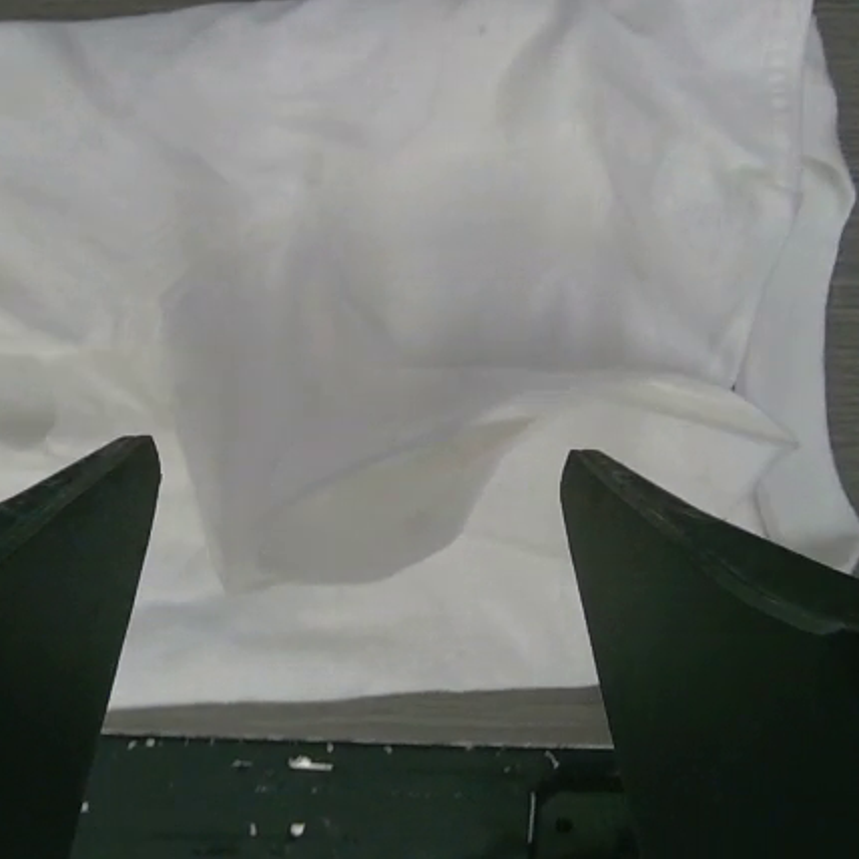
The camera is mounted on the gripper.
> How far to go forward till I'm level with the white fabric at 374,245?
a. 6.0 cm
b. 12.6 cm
b
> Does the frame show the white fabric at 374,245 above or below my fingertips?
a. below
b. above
b
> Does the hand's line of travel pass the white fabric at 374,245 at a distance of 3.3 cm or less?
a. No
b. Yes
a
